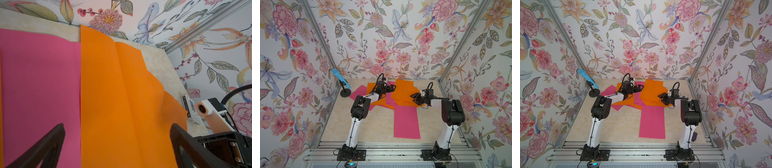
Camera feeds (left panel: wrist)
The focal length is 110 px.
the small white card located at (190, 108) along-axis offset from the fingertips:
23 cm
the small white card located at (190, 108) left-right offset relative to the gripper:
27 cm right
